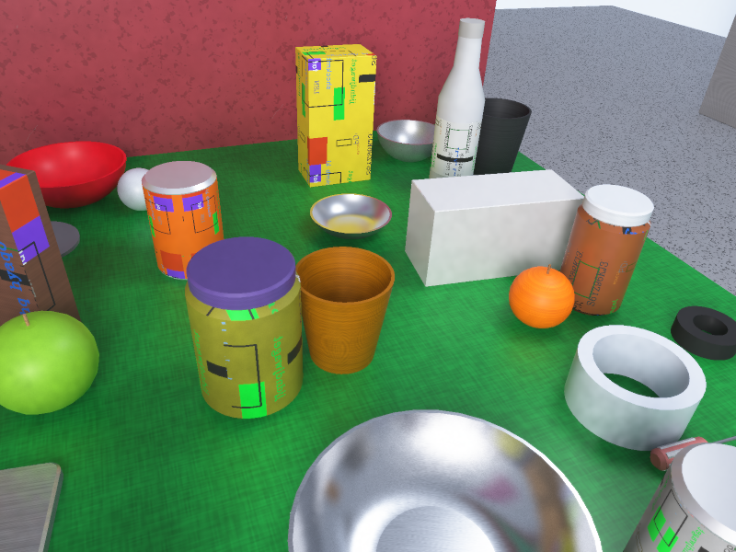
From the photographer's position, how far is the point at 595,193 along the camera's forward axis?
1.866 ft

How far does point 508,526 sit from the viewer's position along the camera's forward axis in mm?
399

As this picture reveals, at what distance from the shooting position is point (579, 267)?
0.585 meters

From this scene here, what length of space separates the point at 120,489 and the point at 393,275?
0.265 metres

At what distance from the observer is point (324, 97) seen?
75.8 cm

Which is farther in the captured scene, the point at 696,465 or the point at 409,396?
the point at 409,396

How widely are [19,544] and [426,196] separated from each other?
451 millimetres

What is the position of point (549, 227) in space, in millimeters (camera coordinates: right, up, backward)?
(199, 53, -636)

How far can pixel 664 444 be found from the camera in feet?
1.529

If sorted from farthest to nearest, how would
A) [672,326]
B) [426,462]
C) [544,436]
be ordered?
[672,326] → [544,436] → [426,462]

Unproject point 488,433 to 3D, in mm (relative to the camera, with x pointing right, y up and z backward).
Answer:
(89, -116, -426)

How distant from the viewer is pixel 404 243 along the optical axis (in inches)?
28.02

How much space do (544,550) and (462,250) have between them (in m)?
0.320

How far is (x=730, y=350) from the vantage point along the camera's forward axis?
0.554 meters

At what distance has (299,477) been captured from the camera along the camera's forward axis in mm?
432

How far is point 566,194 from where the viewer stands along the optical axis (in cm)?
62.9

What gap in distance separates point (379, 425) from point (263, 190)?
1.549ft

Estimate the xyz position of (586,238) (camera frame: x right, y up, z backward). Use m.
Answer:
(0.214, 0.036, -0.567)

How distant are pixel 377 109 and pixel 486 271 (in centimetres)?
46.2

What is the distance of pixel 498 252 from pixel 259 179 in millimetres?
377

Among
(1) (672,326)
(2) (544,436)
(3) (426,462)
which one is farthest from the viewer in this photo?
(1) (672,326)

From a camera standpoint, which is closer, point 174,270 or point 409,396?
point 409,396
